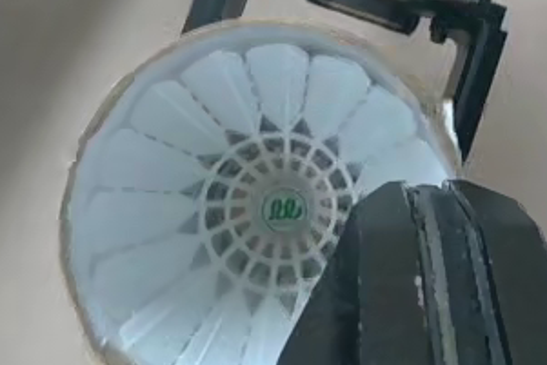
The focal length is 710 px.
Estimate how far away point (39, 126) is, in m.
0.249
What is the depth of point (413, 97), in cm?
12.2
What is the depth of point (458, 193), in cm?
8.2
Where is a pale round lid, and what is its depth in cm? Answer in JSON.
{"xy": [224, 167], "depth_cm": 13.3}
